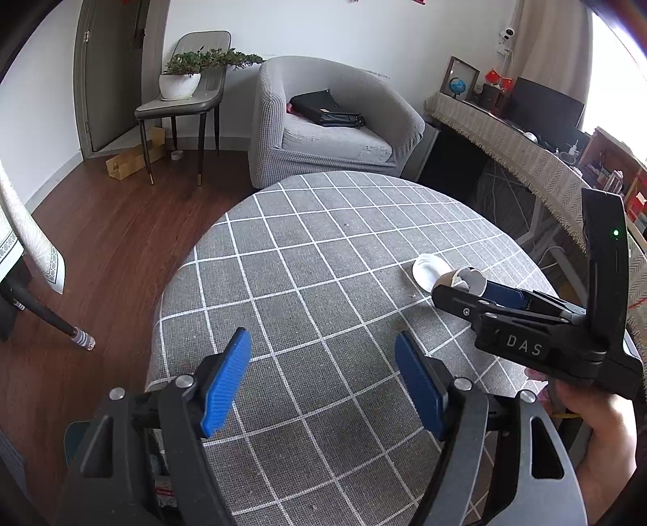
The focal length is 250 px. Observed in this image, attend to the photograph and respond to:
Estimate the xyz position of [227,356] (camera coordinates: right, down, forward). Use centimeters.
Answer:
(-3.8, 3.6, 9.1)

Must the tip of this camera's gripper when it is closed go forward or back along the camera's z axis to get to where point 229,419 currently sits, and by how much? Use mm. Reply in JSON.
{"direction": "back", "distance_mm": 24}

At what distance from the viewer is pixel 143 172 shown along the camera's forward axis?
1.123 meters

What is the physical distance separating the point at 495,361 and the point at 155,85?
9.703 ft

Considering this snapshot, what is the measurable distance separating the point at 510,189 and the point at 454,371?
5.100ft

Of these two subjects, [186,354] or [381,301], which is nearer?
[186,354]

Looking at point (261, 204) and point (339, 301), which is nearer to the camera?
point (339, 301)

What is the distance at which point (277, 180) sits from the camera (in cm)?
95.5

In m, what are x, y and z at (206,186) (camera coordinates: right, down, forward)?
(-0.575, -0.408, 1.109)

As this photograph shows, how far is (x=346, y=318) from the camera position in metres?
0.166

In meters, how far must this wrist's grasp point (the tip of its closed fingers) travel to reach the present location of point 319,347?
0.022

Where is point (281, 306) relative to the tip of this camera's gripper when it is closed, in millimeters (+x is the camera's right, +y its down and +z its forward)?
(-26, -9, 30)

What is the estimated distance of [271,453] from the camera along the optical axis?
0.325ft

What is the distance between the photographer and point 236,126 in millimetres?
1287

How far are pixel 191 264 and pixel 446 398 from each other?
0.175 metres

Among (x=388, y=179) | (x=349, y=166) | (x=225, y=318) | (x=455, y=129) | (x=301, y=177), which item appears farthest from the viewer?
(x=455, y=129)

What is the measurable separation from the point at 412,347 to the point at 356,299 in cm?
8.3

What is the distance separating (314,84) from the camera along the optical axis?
106.3 cm

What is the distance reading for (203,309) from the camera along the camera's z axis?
146 millimetres

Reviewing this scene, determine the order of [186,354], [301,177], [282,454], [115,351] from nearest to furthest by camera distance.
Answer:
[282,454] → [186,354] → [301,177] → [115,351]

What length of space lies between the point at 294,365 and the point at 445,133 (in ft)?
5.013

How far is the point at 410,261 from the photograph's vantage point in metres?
0.220

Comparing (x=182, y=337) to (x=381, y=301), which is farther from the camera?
(x=381, y=301)

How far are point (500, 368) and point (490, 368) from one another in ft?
0.046

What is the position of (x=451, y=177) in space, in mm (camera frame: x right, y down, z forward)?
(845, -586, 1375)

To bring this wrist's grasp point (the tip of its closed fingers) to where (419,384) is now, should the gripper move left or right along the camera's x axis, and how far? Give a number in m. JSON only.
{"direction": "right", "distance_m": 0.037}

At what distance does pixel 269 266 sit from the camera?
0.181 meters
